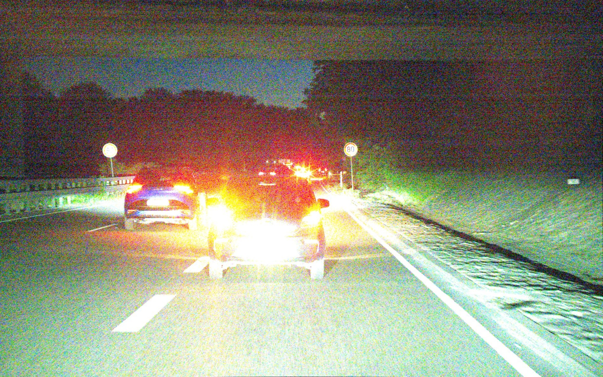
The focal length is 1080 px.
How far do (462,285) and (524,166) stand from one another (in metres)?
30.4

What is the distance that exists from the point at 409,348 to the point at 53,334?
3312mm

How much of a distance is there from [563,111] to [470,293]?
52144 millimetres

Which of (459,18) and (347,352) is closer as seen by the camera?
(347,352)

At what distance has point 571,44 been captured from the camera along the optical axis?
36.5 metres

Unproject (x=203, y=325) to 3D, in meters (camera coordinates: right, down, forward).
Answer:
(-0.97, 1.41, 10.87)

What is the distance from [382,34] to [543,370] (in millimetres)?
24071

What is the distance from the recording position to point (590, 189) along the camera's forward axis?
28.4m

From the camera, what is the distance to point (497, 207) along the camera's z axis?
1417 inches

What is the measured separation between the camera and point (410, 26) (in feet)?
97.2

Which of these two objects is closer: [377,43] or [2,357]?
[2,357]

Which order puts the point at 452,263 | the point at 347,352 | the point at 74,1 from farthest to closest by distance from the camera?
the point at 74,1, the point at 452,263, the point at 347,352

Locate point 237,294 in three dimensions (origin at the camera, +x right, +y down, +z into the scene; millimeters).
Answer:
(-793, 1381, 13686)

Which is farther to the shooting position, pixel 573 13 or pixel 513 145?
pixel 513 145

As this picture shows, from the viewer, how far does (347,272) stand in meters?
16.8

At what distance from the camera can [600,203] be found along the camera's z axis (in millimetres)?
25641

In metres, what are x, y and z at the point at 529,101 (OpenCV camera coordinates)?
(14.42, -5.17, 67.64)

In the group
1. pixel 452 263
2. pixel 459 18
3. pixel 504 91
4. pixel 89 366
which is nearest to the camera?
pixel 89 366

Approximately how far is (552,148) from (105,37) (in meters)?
20.9

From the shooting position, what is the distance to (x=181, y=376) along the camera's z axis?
26.7 ft

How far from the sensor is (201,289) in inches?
555

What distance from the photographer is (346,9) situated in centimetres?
2896

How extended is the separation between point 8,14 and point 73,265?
11.1 meters
